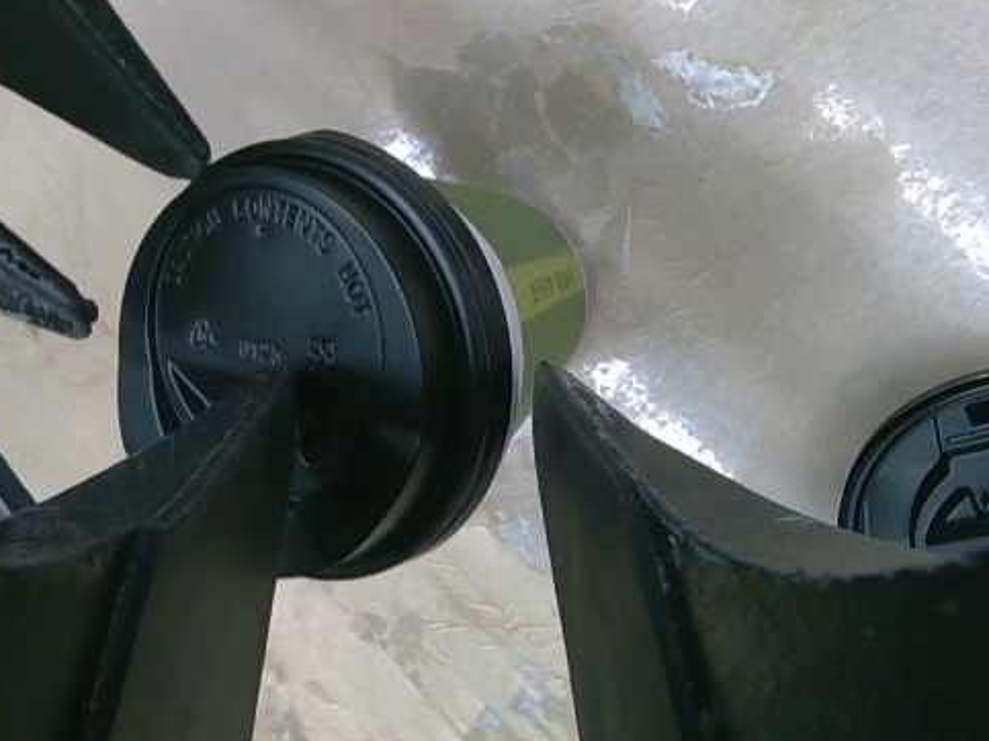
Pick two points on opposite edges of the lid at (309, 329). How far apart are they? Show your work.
True size ~ 8.3 cm
Endpoints: (148, 230), (503, 450)
Size in pixels = sqrt((503 - 148)**2 + (450 - 230)**2) = 418 px
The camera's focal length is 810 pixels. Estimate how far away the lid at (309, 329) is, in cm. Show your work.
Depth = focal length * true size / size in pixels = 810 * 8.3 / 418 = 16.1 cm
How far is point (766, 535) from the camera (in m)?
0.071
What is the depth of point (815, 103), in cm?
21.5
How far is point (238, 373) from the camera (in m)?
0.155
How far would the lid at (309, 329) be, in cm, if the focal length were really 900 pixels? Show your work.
Depth = focal length * true size / size in pixels = 900 * 8.3 / 418 = 17.9 cm
